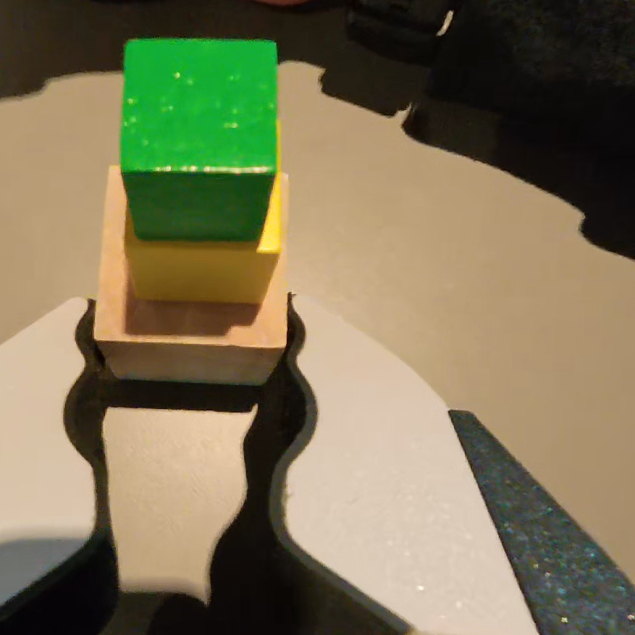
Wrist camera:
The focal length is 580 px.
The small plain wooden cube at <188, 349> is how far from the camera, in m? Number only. 0.113
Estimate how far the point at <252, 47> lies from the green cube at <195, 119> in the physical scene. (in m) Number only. 0.014
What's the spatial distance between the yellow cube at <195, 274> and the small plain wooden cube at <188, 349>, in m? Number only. 0.020
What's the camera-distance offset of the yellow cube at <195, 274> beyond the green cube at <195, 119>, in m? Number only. 0.024
